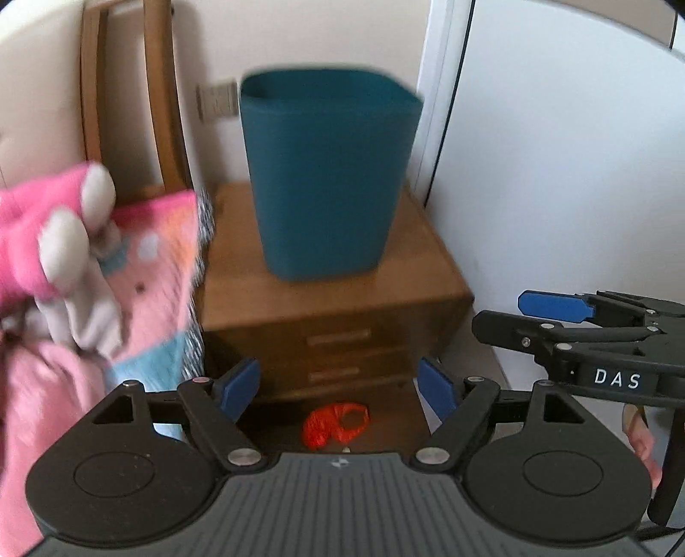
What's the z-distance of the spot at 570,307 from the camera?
169 mm

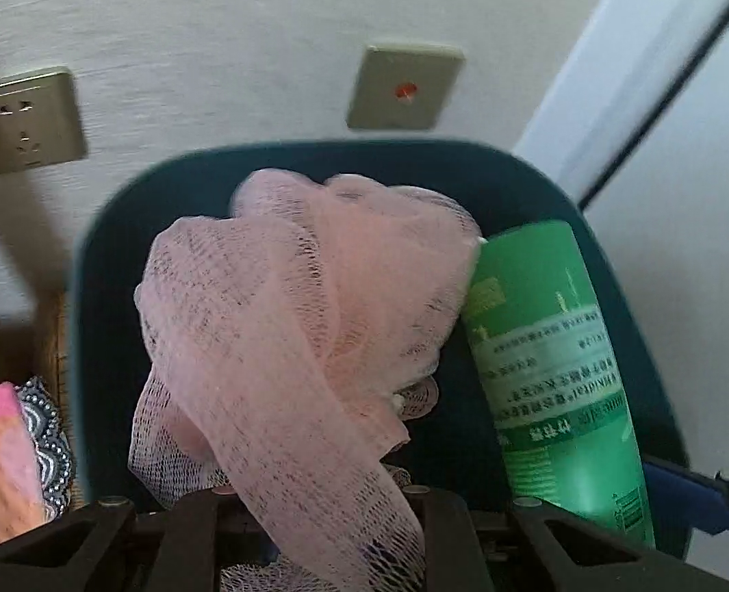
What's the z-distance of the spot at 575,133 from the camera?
421 mm

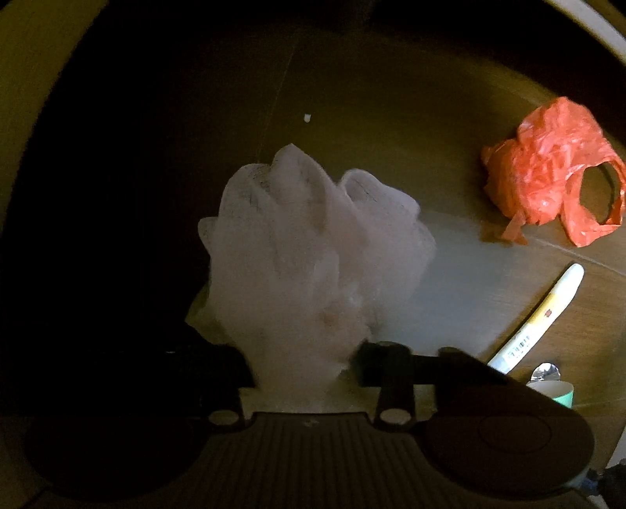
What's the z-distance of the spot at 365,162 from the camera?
187 mm

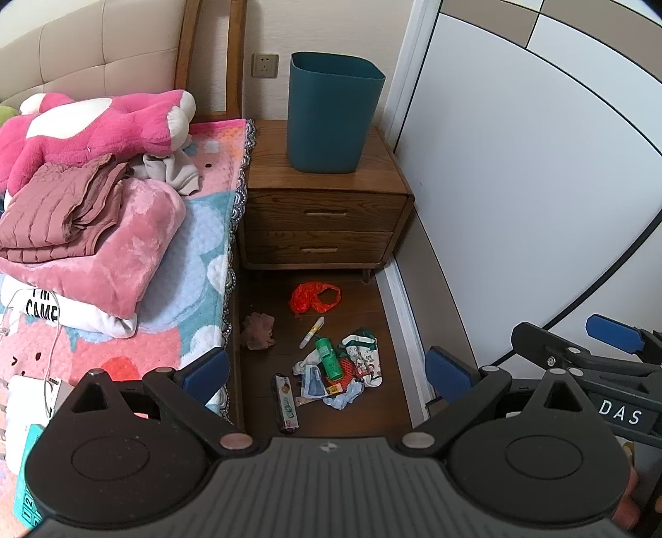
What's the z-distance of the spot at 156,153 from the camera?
570 mm

